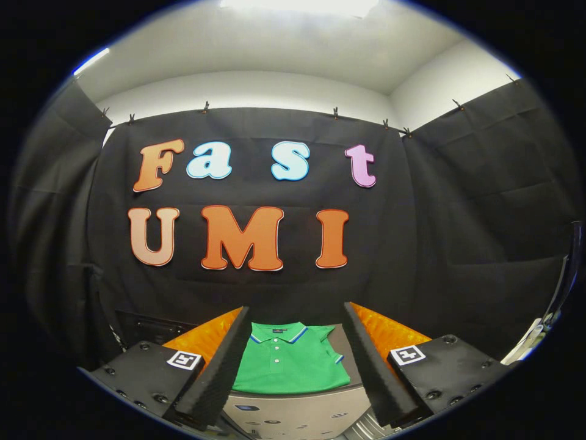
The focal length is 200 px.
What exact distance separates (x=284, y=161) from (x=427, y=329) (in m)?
1.537

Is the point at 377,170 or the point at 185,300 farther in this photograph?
the point at 377,170

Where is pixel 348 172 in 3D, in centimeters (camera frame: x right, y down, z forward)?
(35.8, -35.6, 124.0)

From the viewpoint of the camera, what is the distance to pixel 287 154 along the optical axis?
118.1 centimetres

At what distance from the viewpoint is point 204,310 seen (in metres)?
0.854

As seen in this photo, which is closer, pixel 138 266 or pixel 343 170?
pixel 138 266

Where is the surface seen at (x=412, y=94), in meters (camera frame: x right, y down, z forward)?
(1.294, -1.609, 1.468)

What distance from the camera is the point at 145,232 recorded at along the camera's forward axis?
888 mm

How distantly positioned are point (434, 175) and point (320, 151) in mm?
823

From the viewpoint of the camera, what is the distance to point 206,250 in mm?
926

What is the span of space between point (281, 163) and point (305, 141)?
28.8 cm

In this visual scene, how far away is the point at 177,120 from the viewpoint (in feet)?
3.656

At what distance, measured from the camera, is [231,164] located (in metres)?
1.094

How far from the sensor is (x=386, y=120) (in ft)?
5.250

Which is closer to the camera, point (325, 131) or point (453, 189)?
point (453, 189)

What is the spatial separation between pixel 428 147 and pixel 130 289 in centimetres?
228.0

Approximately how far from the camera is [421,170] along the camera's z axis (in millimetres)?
1229

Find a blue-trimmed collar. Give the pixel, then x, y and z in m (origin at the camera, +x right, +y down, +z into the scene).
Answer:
(295, 335), at (0.005, 0.367, 0.472)
